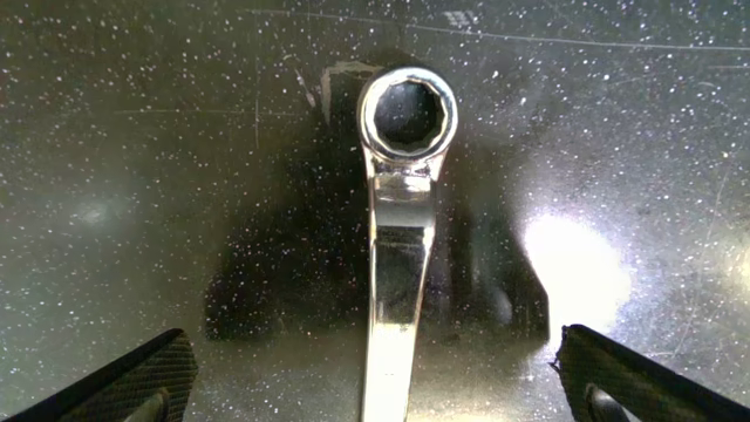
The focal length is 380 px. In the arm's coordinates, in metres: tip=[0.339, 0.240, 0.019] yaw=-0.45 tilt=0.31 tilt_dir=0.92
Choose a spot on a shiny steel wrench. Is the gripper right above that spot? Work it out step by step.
Shiny steel wrench: pixel (396, 270)
Going straight down, the gripper lands at: (368, 351)
Gap right in the picture ≈ 0.007 m
Gap up in the picture ≈ 0.022 m
Picture right, in the arm's axes = (cos(yaw), sin(yaw)) = (cos(-0.45), sin(-0.45)) = (0.900, -0.435)
Picture up, in the arm's axes = (-sin(yaw), cos(yaw)) = (0.435, 0.900)
Move = gap right * picture right + gap up * picture up = 0.007 * (0.900, -0.435) + 0.022 * (0.435, 0.900) = (0.016, 0.017) m
Goal = tip + move = (0.339, 0.240) + (0.016, 0.017) = (0.355, 0.257) m
Distance to move = sqrt(0.016^2 + 0.017^2) = 0.023 m
Lined up (within 0.02 m)? 0.023 >= 0.02, so no
